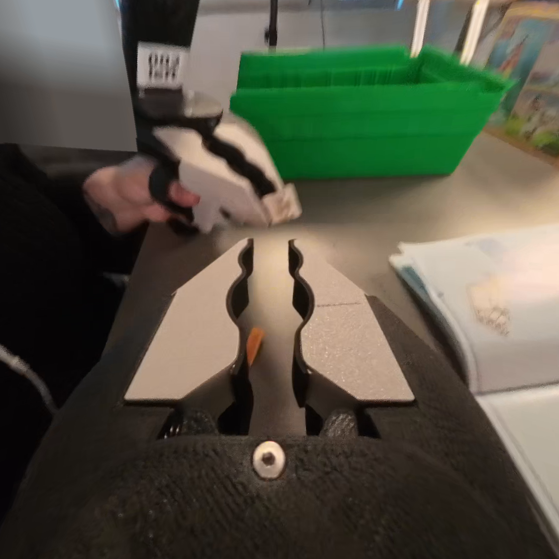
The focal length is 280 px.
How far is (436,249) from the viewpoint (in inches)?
9.36

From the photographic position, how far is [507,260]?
8.76 inches

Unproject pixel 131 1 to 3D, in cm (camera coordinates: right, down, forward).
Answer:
(-9.1, -17.0, 15.9)

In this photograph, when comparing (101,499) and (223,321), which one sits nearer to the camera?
(101,499)

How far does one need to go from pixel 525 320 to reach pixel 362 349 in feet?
0.572

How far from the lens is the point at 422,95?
10.76 inches

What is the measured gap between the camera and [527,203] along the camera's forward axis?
31.1 cm

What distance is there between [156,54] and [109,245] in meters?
0.178

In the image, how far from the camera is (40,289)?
205 millimetres

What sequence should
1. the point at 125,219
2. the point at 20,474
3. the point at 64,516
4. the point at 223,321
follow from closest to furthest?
the point at 64,516 < the point at 223,321 < the point at 20,474 < the point at 125,219

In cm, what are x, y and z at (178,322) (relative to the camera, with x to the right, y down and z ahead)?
(-3.1, 1.3, 8.5)

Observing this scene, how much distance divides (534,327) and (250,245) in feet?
0.623

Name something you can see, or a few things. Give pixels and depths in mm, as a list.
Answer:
- assembly (285,203): 145 mm
- lego box (550,85): 347 mm

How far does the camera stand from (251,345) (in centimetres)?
19.6

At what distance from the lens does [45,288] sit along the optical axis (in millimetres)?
208

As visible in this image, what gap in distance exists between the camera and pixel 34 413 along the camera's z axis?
191 mm

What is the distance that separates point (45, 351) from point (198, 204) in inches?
6.18
